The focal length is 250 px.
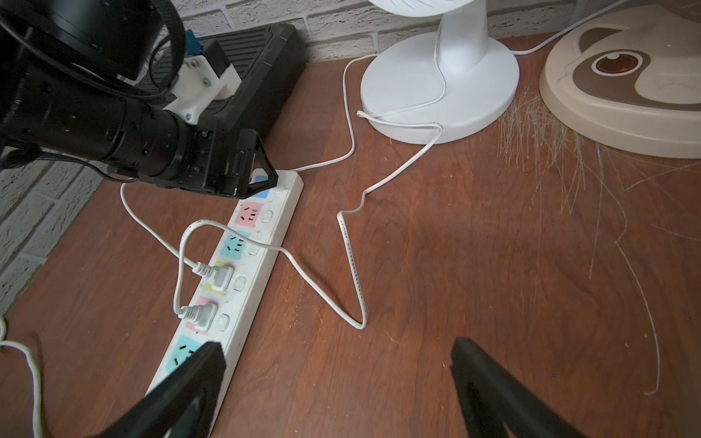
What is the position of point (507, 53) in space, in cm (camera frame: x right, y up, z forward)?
(22.4, 20.6, 33.1)

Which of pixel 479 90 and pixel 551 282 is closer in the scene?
pixel 551 282

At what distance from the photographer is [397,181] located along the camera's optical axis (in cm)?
32.1

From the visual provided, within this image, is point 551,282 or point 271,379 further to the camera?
point 271,379

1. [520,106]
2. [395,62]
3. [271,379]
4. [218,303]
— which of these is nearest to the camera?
[271,379]

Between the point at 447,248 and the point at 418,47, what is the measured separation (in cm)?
30.7

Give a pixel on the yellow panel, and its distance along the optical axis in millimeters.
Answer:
[209, 288], 291 millimeters

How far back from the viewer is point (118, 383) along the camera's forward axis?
309mm

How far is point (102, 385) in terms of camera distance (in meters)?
0.314

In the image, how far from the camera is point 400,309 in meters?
0.251

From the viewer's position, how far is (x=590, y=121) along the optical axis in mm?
260

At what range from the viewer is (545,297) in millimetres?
219

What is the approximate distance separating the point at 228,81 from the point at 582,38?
42.0 centimetres

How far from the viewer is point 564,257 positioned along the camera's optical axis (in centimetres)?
22.9

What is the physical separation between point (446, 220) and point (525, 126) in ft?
0.501

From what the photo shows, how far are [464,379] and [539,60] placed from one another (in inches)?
16.79

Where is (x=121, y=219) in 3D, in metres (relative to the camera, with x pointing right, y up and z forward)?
(-0.419, -0.003, 0.467)

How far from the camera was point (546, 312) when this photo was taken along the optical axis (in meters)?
0.215
